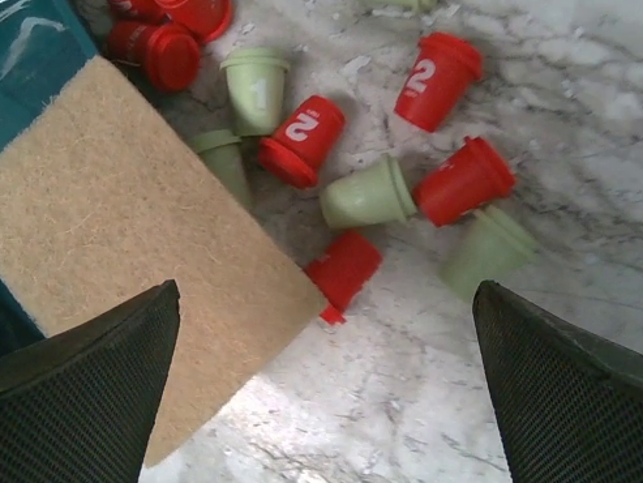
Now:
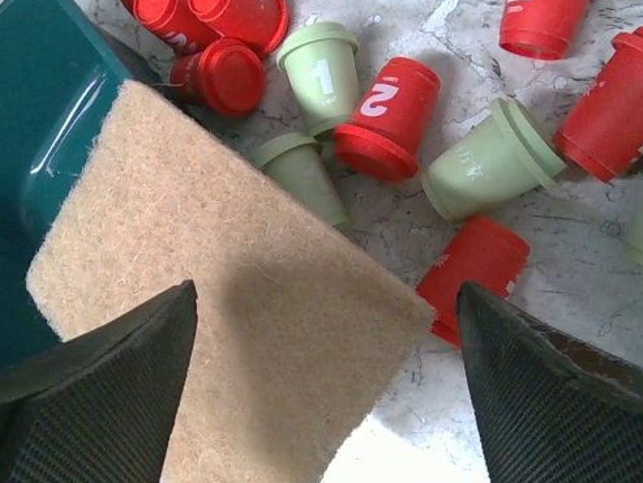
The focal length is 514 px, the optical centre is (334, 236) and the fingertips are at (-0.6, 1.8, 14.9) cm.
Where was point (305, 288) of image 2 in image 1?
[240, 272]
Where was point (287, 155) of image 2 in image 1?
[219, 149]
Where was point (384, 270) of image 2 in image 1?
[301, 273]
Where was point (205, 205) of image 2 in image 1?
[164, 189]
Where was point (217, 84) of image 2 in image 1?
[161, 63]
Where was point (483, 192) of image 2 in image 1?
[361, 216]
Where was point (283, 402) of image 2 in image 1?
[211, 348]
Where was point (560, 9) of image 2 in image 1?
[437, 104]
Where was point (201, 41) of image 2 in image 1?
[144, 11]
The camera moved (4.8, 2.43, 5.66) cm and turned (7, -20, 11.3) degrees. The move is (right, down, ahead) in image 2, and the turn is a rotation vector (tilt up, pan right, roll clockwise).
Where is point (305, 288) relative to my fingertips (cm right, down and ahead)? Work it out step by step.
In image 1: (240, 272)
Lens distortion: small
Without the rotation = (240, 272) rotated by (-7, 20, -11.3) degrees = (436, 336)
Shift in x = 436 - 305 = 131 px
Pixels from centre = 436 - 334 = 102 px
Depth = (focal length * move right - pixels from centre * move ahead) / shift = (514 * 4.8 - 102 * 5.66) / 131 = (2467.2 - 577.32) / 131 = 1889.88 / 131 = 14.4 cm
Right of the camera = (x - centre x) * depth / focal length = (305 - 334) * 14.4 / 514 = -0.8 cm
Down from the camera = (y - centre y) * depth / focal length = (288 - 236) * 14.4 / 514 = 1.5 cm
From the fingertips = (right, down, depth) - fingertips = (-0.8, 1.5, 14.4) - (-0.6, 1.8, 14.9) = (-0.2, -0.3, -0.5) cm
Would the fingertips close on that exact spot? yes
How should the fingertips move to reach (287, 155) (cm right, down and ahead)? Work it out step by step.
In image 1: (219, 149)
Lens distortion: small
Without the rotation = (219, 149) rotated by (-7, 20, -11.3) degrees = (392, 220)
Shift in x = 392 - 287 = 105 px
Pixels from centre = 392 - 334 = 58 px
Depth = (focal length * move right - pixels from centre * move ahead) / shift = (514 * 4.8 - 58 * 5.66) / 105 = (2467.2 - 328.28) / 105 = 2138.92 / 105 = 20.4 cm
Right of the camera = (x - centre x) * depth / focal length = (287 - 334) * 20.4 / 514 = -1.9 cm
Down from the camera = (y - centre y) * depth / focal length = (155 - 236) * 20.4 / 514 = -3.2 cm
From the fingertips = (right, down, depth) - fingertips = (-1.9, -3.2, 20.4) - (-0.6, 1.8, 14.9) = (-1.3, -5.0, 5.5) cm
Would the fingertips close on that exact spot? no
